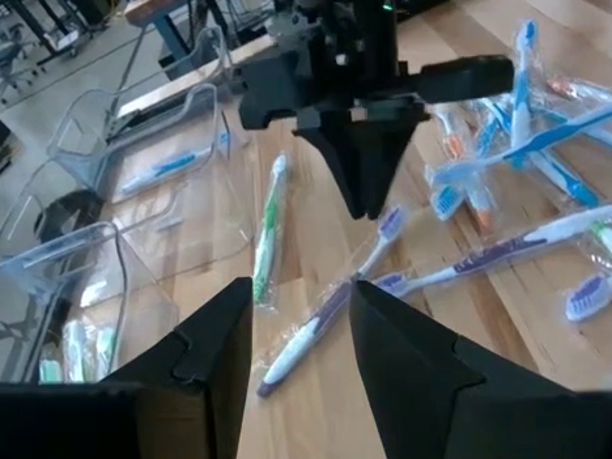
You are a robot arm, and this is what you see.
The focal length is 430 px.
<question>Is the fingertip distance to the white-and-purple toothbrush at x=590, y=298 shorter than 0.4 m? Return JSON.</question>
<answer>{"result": true}</answer>
